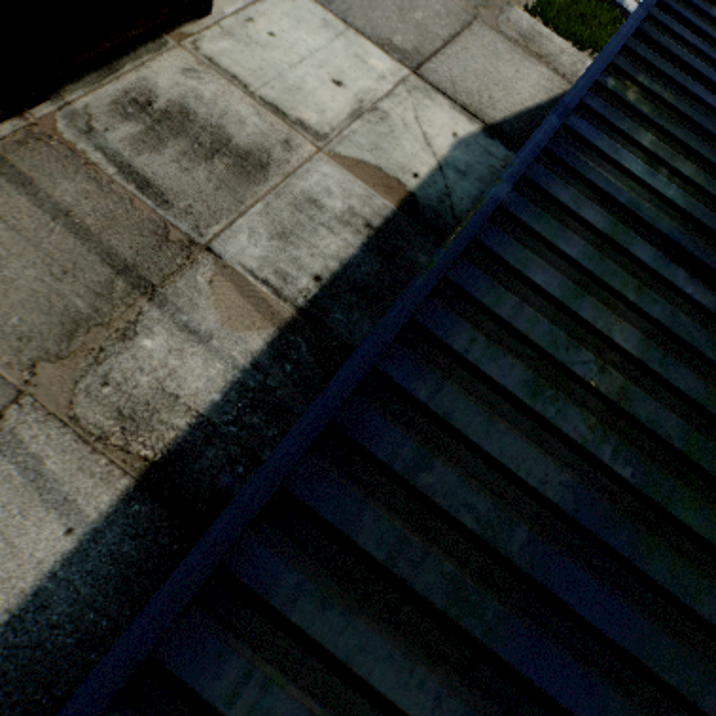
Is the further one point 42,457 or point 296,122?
point 296,122

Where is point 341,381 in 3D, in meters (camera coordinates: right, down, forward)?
(-0.05, 0.08, 2.22)

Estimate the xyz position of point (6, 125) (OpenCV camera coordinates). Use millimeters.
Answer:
(-3320, -2225, 5768)

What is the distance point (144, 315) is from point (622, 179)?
3966 millimetres

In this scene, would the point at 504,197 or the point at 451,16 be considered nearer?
the point at 504,197

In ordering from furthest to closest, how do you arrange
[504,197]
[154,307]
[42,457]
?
1. [154,307]
2. [42,457]
3. [504,197]

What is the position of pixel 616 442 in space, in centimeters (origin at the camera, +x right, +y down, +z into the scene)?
(111, 35, 257)

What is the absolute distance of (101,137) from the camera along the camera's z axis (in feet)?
19.7

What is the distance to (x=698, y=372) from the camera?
2.90 metres

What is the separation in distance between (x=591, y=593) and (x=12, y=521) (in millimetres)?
3957

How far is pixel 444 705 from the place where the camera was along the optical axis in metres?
1.97

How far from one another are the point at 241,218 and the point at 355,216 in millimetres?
1210

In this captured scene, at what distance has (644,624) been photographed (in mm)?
2261

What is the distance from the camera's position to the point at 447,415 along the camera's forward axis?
240 centimetres

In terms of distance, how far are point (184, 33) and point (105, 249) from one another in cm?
315

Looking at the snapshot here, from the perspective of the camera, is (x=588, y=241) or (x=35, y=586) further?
(x=35, y=586)

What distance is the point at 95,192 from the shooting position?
5727 millimetres

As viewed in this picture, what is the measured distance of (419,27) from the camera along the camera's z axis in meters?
8.19

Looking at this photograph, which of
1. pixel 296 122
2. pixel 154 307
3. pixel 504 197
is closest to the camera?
pixel 504 197

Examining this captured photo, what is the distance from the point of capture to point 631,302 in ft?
9.67

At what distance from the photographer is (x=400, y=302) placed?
2435 mm

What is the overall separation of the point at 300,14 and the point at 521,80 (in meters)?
3.22

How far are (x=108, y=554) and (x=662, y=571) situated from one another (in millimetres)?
3707
